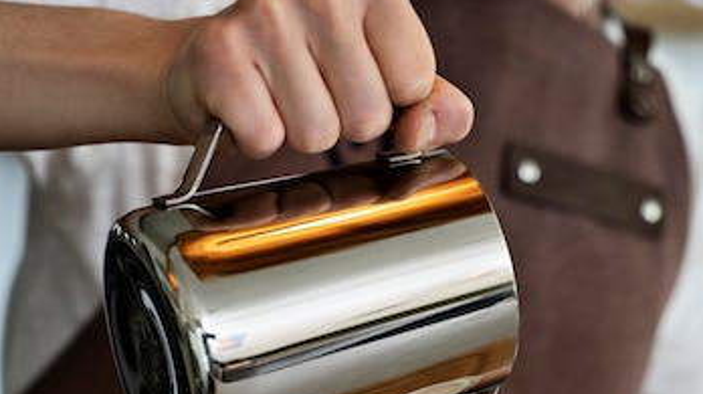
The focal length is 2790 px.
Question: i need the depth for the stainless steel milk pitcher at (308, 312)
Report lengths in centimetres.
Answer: Around 81.4 centimetres

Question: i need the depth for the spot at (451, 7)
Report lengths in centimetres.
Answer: Around 113.2 centimetres

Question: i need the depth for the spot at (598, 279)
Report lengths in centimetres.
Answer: Around 117.4 centimetres

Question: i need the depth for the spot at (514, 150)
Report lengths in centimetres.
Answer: Around 114.1 centimetres

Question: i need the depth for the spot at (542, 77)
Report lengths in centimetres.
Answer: Around 115.6 centimetres

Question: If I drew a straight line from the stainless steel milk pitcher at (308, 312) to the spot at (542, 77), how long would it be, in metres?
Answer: Around 0.373 metres

